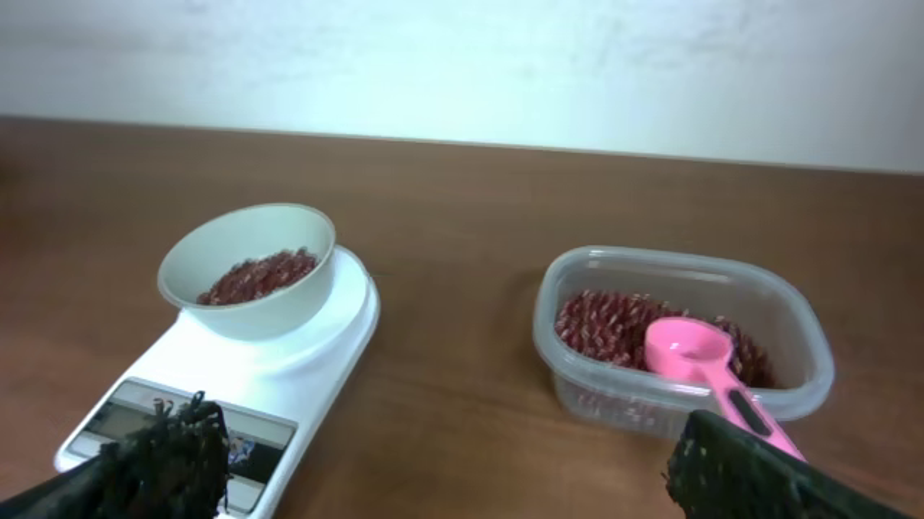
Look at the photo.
Question: What's the straight-line gap from fingertip to the scoop?
Answer: 9.4 inches

Question: If I wanted my jaws lined up with the white bowl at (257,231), how far would I slide sideways?
Answer: 6.6 inches to the left

Question: What advance is still needed to bring the fingertips level with the white bowl?
Answer: 11.2 inches

